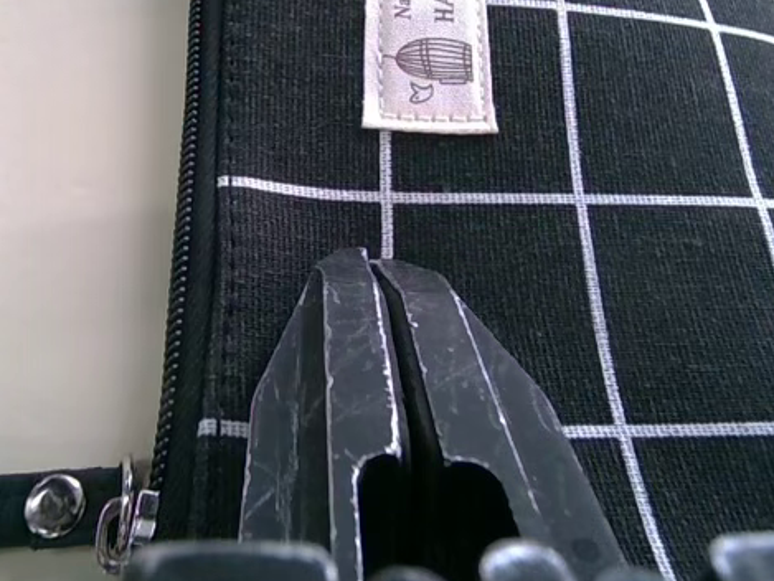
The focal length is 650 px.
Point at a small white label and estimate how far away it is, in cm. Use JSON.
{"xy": [424, 7], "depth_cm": 12.1}
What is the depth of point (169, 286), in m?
0.104
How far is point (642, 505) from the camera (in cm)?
9.4
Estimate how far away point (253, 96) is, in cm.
11.0
